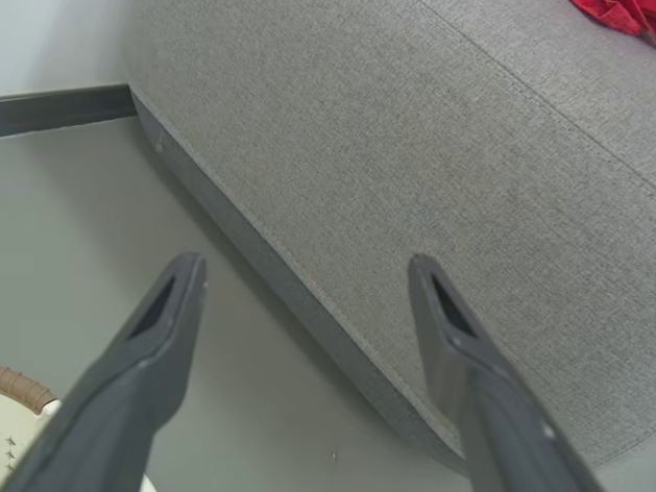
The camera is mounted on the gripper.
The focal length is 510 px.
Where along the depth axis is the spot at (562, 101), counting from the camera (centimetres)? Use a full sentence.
The spot at (562, 101) sits 29.9 centimeters from the camera.
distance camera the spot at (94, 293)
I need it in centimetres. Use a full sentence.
Along the camera's viewing axis, the spot at (94, 293) is 44.9 centimeters out.
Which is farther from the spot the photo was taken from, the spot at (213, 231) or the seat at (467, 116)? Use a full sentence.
Given the spot at (213, 231) and the seat at (467, 116), the farther one from the lens is the spot at (213, 231).
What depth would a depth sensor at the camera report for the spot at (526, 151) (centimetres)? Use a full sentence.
The camera's distance to the spot at (526, 151) comes out to 29.8 centimeters.
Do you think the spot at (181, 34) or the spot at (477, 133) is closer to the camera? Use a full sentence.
Between the spot at (181, 34) and the spot at (477, 133), the one closer to the camera is the spot at (477, 133).
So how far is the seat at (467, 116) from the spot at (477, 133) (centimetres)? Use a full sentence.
The Euclidean distance from the seat at (467, 116) to the spot at (477, 133) measures 1.2 centimeters.
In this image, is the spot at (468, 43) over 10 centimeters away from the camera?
yes
